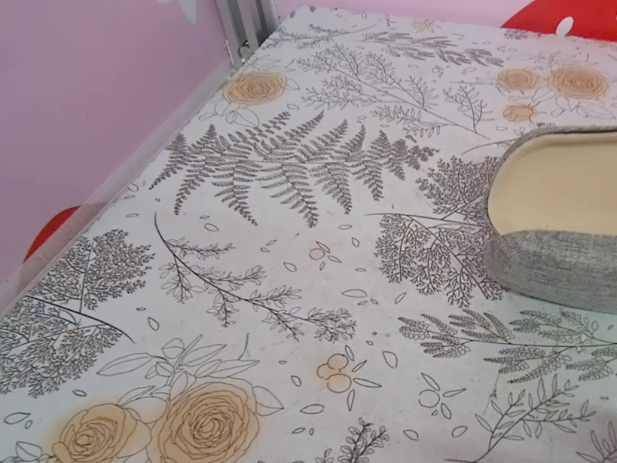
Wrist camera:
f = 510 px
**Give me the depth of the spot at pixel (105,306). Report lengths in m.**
About 0.256 meters.

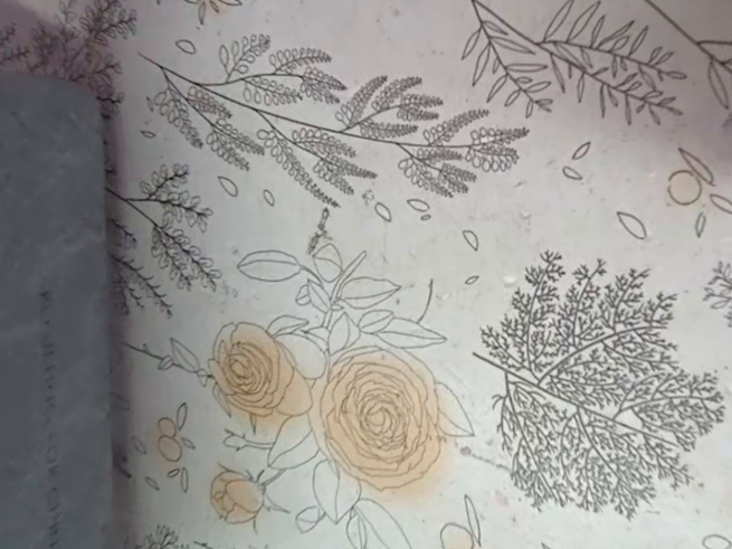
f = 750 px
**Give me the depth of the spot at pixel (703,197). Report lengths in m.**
About 0.164 meters.

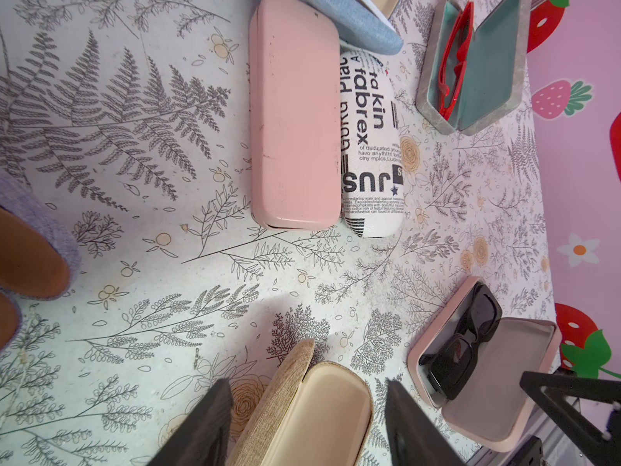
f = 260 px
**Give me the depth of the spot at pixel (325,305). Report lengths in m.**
About 0.233 meters.

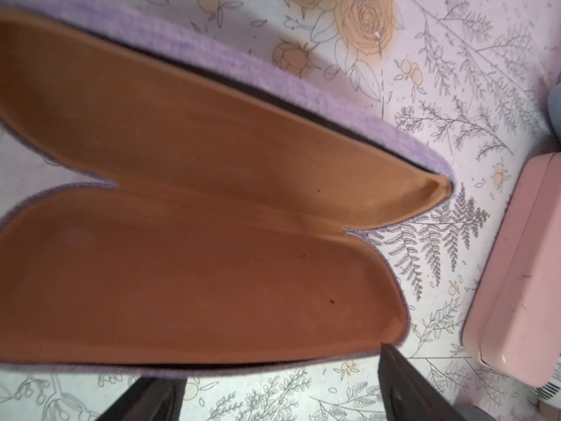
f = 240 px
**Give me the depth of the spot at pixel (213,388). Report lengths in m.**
About 0.124 meters.

